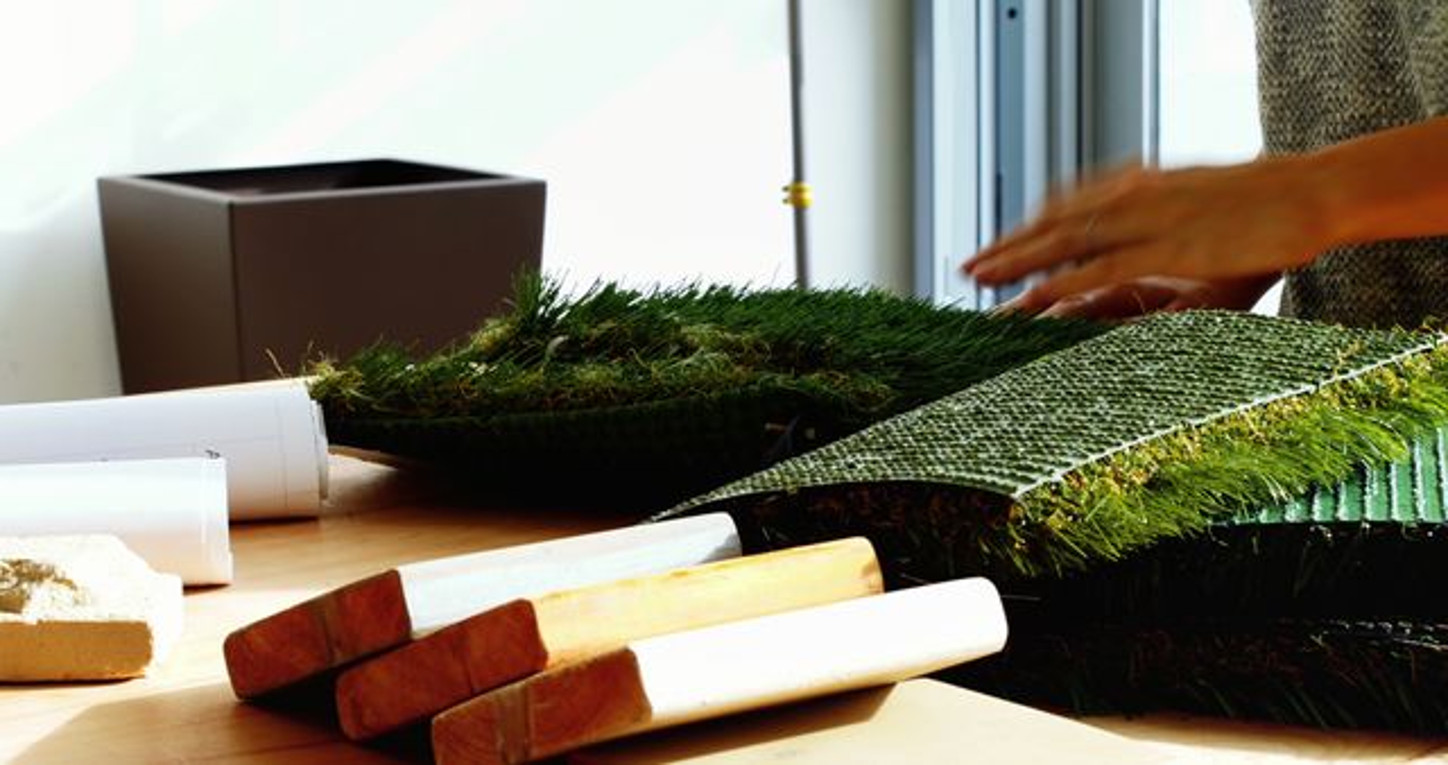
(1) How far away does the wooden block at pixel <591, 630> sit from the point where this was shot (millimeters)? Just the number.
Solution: 1018
